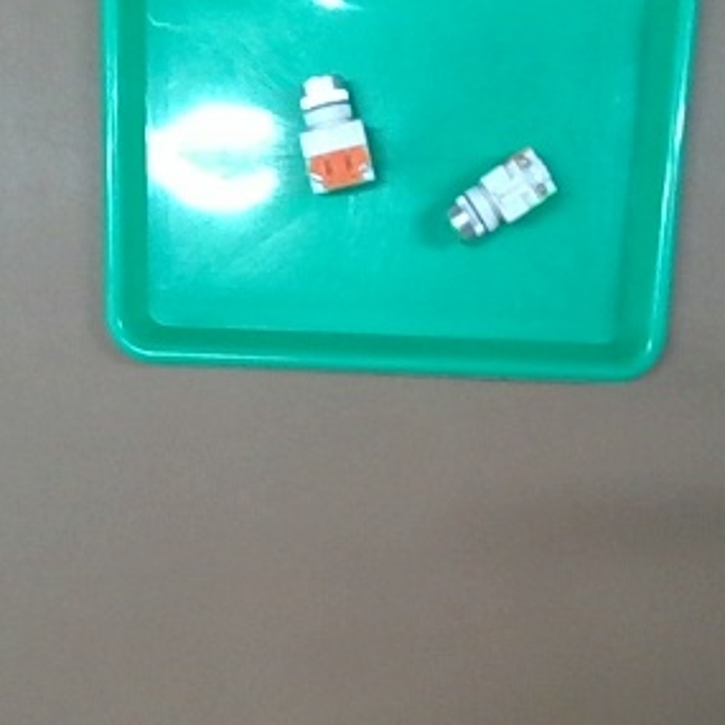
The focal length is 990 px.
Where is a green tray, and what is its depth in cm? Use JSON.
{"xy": [479, 44], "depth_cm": 58.0}
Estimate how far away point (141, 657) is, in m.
0.665
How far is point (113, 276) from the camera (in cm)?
59.1
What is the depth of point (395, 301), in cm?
61.2
